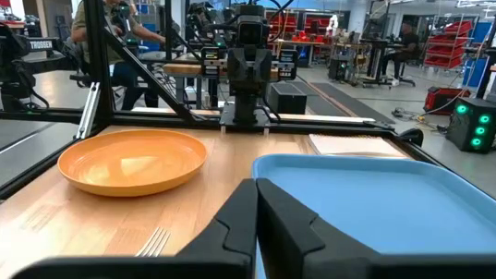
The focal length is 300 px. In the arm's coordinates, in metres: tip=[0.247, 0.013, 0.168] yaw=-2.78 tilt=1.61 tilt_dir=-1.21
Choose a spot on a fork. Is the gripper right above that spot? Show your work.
Fork: at (153, 247)
Spot straight below the gripper: below the picture
Gap right in the picture ≈ -0.096 m
Gap up in the picture ≈ 0.192 m
Picture right, in the arm's axes = (cos(yaw), sin(yaw)) = (cos(-2.78), sin(-2.78)) = (-0.935, -0.354)
Picture up, in the arm's axes = (-sin(yaw), cos(yaw)) = (0.354, -0.935)
Move = gap right × picture right + gap up × picture up = -0.096 × (-0.935, -0.354) + 0.192 × (0.354, -0.935) = (0.158, -0.146) m
Goal = tip + move = (0.247, 0.013) + (0.158, -0.146) = (0.405, -0.133) m
Length of the move = √(0.158² + (-0.146)²) = 0.215 m
Lined up (within 0.02 m)? 0.215 ≥ 0.02, so no
